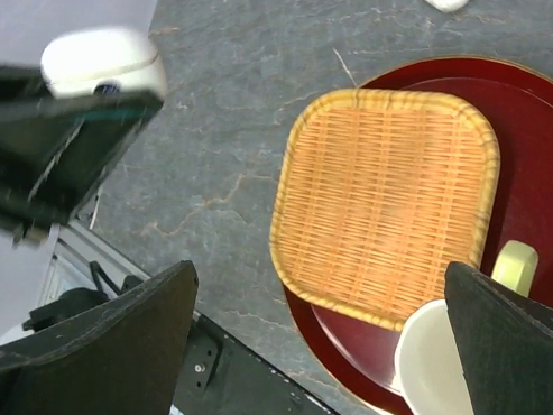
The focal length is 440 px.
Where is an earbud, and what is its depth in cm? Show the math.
Pixel: (107, 58)
Opposite edges: (103, 93), (104, 27)
Span in the image = √((104 - 103)² + (93 - 27)²) = 66 px
Physical span ≈ 3.3 cm
Distance = focal length · physical span / span in the image = 440 · 3.3 / 66 = 22.0 cm
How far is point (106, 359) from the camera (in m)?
0.089
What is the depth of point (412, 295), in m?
0.364
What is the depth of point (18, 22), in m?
0.584
